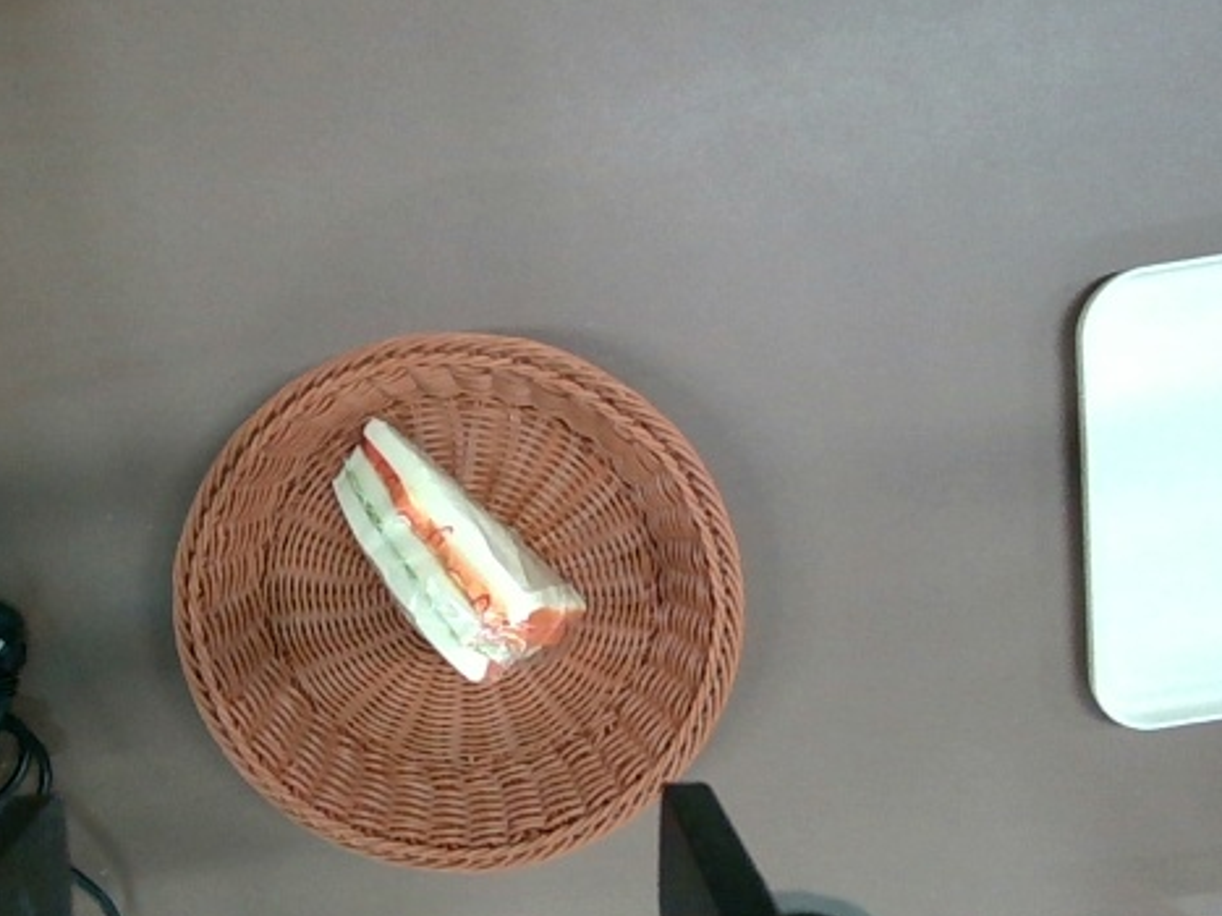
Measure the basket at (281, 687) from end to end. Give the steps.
Physical span ≈ 28.9 cm
Opposite edges: (174, 601), (741, 601)
Span in pixels = 741 - 174 = 567 px
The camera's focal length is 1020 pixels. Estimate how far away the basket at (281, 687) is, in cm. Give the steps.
Distance from the camera = focal length · physical span / span in pixels = 1020 · 28.9 / 567 = 52.0 cm
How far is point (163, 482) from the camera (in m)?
0.560
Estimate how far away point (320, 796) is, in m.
0.550
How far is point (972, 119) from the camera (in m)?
0.516
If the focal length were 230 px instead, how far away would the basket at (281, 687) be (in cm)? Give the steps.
Distance from the camera = focal length · physical span / span in pixels = 230 · 28.9 / 567 = 11.7 cm
